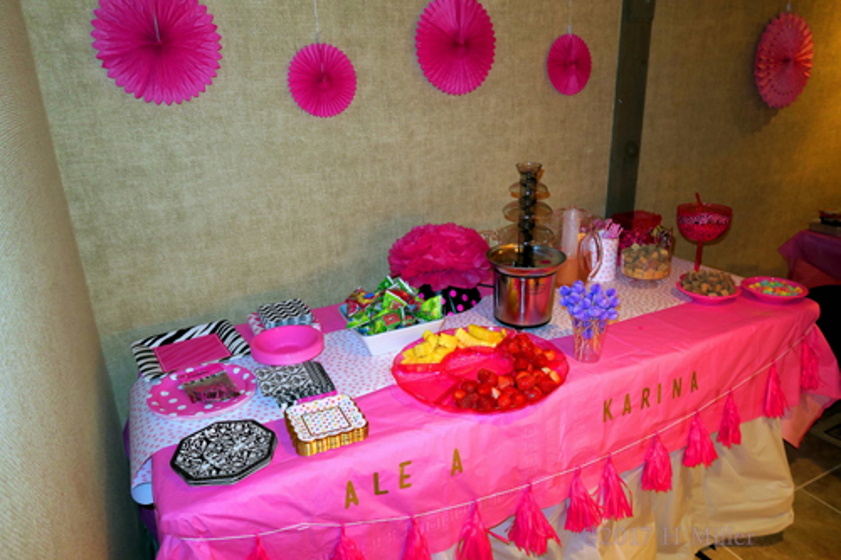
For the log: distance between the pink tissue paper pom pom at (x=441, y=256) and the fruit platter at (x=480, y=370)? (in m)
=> 0.42 meters.
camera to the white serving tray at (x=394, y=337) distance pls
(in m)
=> 1.59 meters.
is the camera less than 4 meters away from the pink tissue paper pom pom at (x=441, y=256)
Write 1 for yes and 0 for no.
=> 1
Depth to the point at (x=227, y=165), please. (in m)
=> 1.75 meters.
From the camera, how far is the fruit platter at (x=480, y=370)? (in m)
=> 1.43 meters.
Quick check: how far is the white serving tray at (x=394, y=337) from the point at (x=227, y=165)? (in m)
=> 0.67 meters.
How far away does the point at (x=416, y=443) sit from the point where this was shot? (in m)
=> 1.32 meters.
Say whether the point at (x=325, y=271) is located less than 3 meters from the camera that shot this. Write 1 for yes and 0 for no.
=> 1
